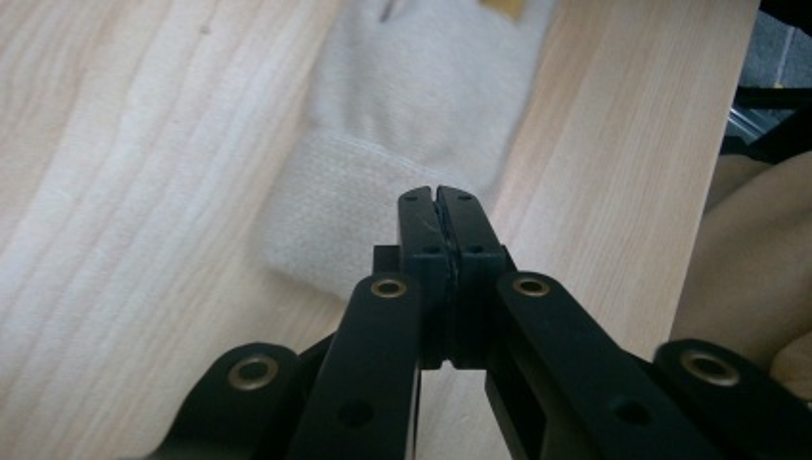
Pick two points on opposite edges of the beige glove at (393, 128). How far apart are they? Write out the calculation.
Real span ≈ 8.1 cm
Edges: (313, 100), (500, 167)
Apparent span = √((500 − 313)² + (167 − 100)²) = 199 px
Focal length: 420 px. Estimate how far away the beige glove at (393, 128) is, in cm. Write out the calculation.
Depth = focal length × real span / apparent span = 420 × 8.1 / 199 = 17.1 cm
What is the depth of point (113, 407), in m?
0.13
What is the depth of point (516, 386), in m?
0.07
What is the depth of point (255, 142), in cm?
16.1
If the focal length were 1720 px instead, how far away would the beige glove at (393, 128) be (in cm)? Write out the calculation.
Depth = focal length × real span / apparent span = 1720 × 8.1 / 199 = 70.0 cm
